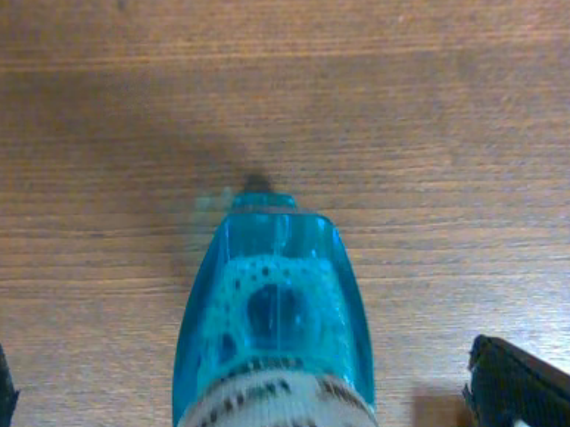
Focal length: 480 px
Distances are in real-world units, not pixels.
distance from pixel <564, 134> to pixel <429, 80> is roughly 0.067 meters
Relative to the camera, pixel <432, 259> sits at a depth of 0.226 meters.
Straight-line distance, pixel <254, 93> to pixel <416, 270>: 0.110 meters.
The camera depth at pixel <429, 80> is 0.220 meters.
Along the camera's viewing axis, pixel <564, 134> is 0.226 meters out.
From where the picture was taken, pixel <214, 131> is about 0.216 meters away.
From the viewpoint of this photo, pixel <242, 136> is 0.217 meters away.
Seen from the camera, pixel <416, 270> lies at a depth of 0.226 meters.
